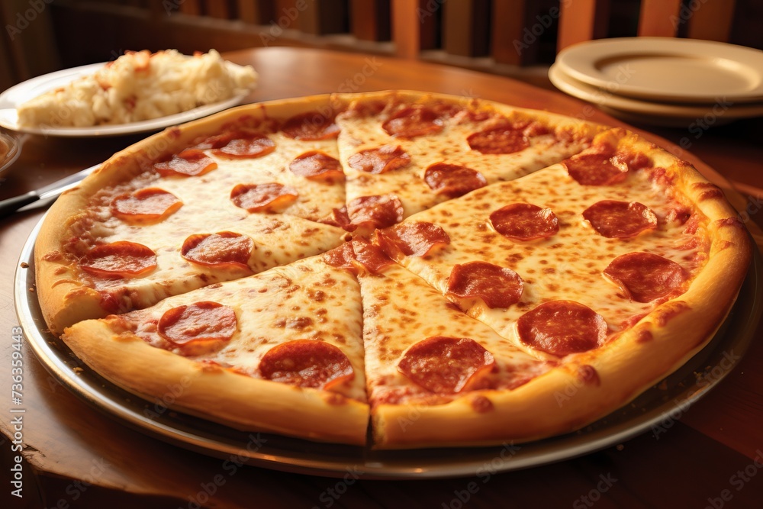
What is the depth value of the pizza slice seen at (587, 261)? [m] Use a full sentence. In this image, the depth of the pizza slice seen at (587, 261) is roughly 0.556m.
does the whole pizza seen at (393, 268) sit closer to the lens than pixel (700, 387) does No.
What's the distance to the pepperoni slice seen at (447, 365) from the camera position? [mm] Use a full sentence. The distance from the camera to the pepperoni slice seen at (447, 365) is 478mm.
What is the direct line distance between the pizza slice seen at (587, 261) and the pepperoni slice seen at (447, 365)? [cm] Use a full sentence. Between the pizza slice seen at (587, 261) and the pepperoni slice seen at (447, 365), the distance is 12.1cm.
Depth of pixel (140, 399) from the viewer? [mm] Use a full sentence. The estimated depth of pixel (140, 399) from the camera is 455mm.
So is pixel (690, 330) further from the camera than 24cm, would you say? Yes.
